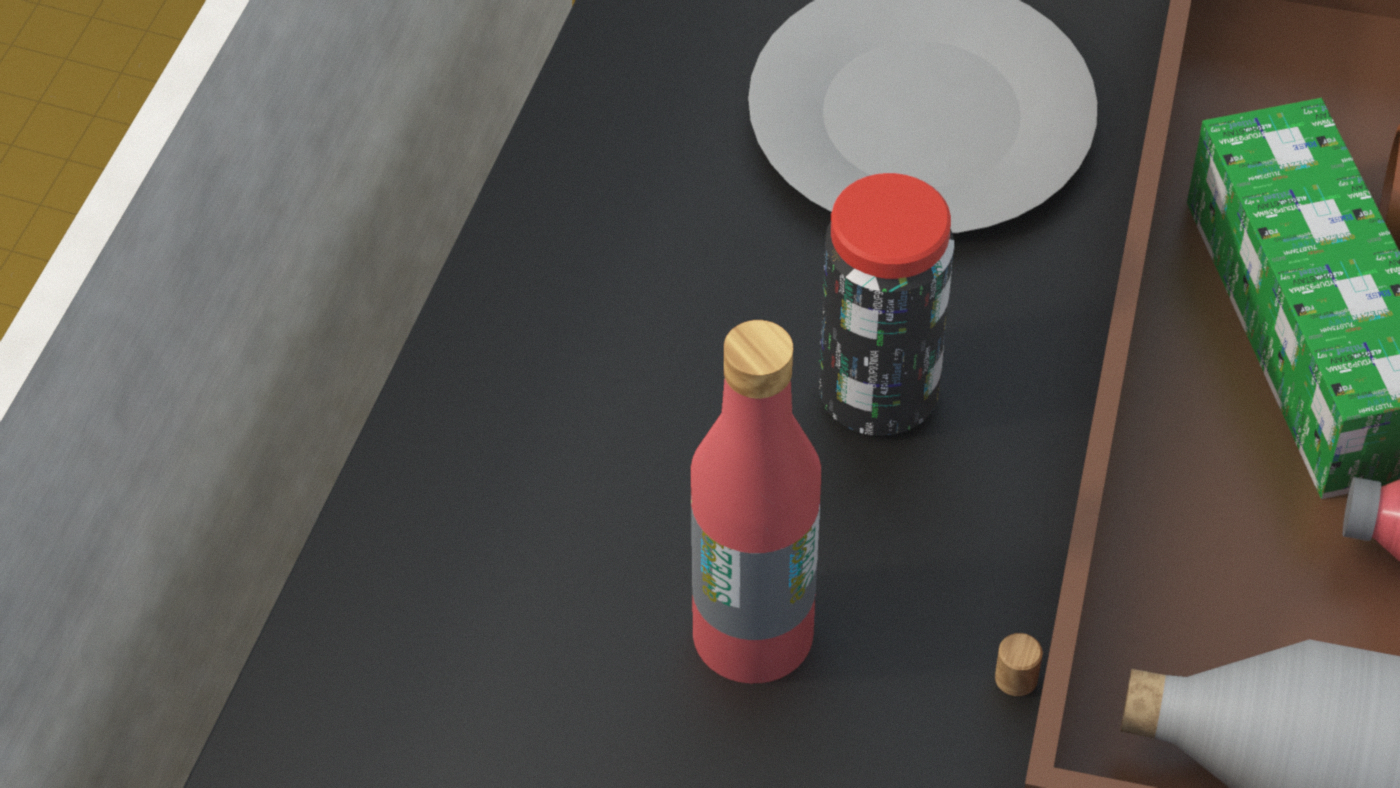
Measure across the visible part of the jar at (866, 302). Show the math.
True size: about 6.2 cm
Edges: (822, 301), (947, 306)
Apparent size = sqrt((947 - 822)^2 + (306 - 301)^2) = 125 px
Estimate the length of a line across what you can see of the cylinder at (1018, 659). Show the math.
True size: about 3.1 cm
Edges: (1013, 695), (1023, 634)
Apparent size = sqrt((1023 - 1013)^2 + (695 - 634)^2) = 62 px
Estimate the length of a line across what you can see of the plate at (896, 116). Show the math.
True size: about 19.4 cm
Edges: (750, 116), (1096, 116)
Apparent size = 1096 - 750 = 346 px
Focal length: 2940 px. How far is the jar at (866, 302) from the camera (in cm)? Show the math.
Distance = focal length * true size / apparent size = 2940 * 6.2 / 125 = 145.8 cm
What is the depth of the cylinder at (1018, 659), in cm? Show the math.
Distance = focal length * true size / apparent size = 2940 * 3.1 / 62 = 147.0 cm
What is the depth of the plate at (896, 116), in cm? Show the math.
Distance = focal length * true size / apparent size = 2940 * 19.4 / 346 = 164.8 cm
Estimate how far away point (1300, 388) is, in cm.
150.2
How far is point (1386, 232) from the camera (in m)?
1.522
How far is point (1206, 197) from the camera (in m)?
1.589
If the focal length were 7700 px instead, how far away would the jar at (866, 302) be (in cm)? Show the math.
Distance = focal length * true size / apparent size = 7700 * 6.2 / 125 = 381.9 cm
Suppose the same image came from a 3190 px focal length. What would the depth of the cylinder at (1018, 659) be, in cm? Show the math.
Distance = focal length * true size / apparent size = 3190 * 3.1 / 62 = 159.5 cm
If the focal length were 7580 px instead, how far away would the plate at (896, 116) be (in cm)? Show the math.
Distance = focal length * true size / apparent size = 7580 * 19.4 / 346 = 425.0 cm
